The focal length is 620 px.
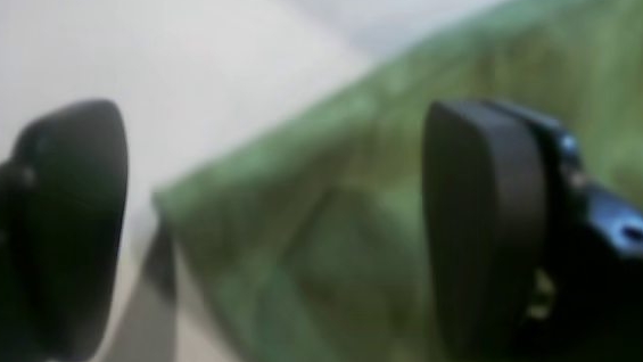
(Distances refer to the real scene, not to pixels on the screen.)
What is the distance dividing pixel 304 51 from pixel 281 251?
56 mm

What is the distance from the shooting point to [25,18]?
0.151 metres

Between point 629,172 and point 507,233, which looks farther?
point 629,172

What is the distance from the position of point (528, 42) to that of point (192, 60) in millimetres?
81

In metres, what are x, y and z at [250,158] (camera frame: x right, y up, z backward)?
(-0.016, 0.005, -0.140)

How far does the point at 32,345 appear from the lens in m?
0.085

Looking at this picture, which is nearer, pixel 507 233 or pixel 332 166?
pixel 507 233

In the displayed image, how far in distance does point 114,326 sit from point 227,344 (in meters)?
0.024

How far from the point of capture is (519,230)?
0.265 ft

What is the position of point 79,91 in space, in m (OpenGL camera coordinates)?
(-0.059, 0.022, -0.146)

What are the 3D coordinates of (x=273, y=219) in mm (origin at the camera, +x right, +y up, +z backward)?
(-11, -8, -133)

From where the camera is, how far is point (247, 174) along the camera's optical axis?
138 millimetres

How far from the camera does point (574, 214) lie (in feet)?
0.261

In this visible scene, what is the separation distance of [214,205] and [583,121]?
8.5 centimetres

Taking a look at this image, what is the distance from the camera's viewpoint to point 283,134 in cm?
14.3

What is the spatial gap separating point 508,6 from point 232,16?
71 millimetres

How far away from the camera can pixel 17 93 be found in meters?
0.144

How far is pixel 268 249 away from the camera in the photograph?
13.2cm

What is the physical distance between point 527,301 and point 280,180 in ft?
0.211

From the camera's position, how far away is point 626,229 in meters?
0.078
